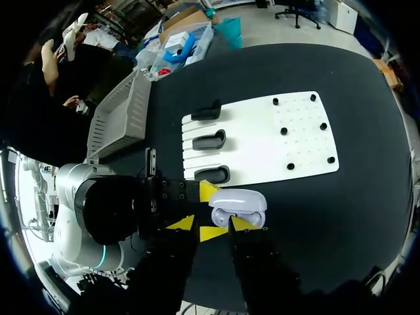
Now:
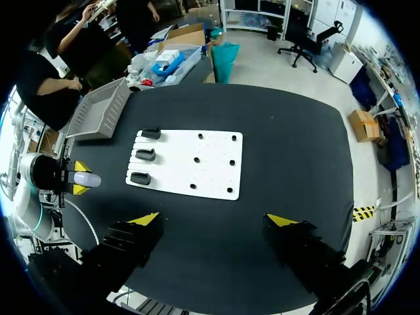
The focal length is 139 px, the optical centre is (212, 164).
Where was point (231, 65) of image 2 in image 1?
[239, 39]
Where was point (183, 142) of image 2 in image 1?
[256, 114]
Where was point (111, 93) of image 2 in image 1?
[127, 92]
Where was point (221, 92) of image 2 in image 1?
[268, 52]
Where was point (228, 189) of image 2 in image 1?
[329, 160]
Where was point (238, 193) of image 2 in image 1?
[338, 162]
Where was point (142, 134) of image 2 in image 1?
[193, 118]
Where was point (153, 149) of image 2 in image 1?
[221, 131]
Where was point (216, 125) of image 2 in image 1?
[284, 87]
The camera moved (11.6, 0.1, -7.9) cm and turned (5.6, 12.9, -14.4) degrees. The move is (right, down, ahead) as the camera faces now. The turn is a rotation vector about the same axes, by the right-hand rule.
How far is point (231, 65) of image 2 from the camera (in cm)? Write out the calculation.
In image 1: (239, 39)
Lens distortion: too large to triangulate
Depth by eye ~ 111.4 cm
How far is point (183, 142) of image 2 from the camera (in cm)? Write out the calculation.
In image 1: (256, 114)
Lens distortion: too large to triangulate
Depth by eye ~ 33.5 cm
